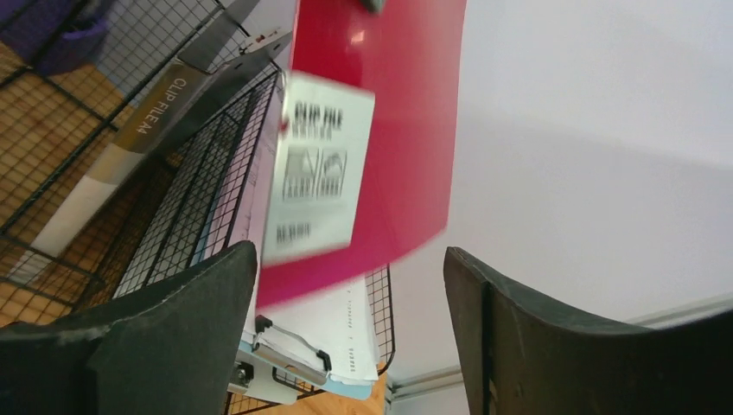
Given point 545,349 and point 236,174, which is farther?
point 236,174

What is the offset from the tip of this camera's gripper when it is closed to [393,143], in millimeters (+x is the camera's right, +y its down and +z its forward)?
(21, -49, 36)

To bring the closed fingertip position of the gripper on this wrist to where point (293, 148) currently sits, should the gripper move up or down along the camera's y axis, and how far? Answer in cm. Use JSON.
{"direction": "up", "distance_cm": 3.9}

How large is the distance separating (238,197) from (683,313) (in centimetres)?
75.7

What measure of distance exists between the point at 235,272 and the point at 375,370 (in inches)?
11.61

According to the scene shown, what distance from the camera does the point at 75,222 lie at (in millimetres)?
296

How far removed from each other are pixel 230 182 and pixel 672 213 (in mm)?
607

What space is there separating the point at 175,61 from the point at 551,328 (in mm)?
220

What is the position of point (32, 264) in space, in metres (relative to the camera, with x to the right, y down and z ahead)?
(-0.295, 0.053, 0.327)

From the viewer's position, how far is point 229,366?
12.4 cm

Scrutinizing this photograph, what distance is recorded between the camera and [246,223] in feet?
1.010

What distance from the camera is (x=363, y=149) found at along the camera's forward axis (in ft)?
0.547

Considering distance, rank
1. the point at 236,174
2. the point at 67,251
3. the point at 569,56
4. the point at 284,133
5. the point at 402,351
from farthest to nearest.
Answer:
the point at 402,351
the point at 569,56
the point at 67,251
the point at 236,174
the point at 284,133

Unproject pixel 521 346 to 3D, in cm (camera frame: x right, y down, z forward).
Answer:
(3.2, 2.9, 7.5)

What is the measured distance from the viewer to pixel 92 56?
1.666 feet

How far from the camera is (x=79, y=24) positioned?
1.492 feet

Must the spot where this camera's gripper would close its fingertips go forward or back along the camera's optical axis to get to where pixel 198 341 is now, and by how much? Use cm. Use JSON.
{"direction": "back", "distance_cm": 4.9}

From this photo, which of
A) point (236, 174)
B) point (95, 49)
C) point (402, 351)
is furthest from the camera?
point (402, 351)

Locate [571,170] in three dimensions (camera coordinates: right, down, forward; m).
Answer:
(0.300, -0.049, 0.528)

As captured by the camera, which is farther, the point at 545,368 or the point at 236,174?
the point at 236,174

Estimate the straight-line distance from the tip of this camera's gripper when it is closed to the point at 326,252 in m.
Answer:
0.020

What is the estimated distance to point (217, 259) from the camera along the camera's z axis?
118mm

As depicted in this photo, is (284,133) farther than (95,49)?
No

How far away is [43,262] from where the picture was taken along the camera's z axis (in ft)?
1.060

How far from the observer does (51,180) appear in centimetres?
41.7

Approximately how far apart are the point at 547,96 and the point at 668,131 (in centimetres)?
16.5

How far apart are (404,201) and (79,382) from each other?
166 millimetres
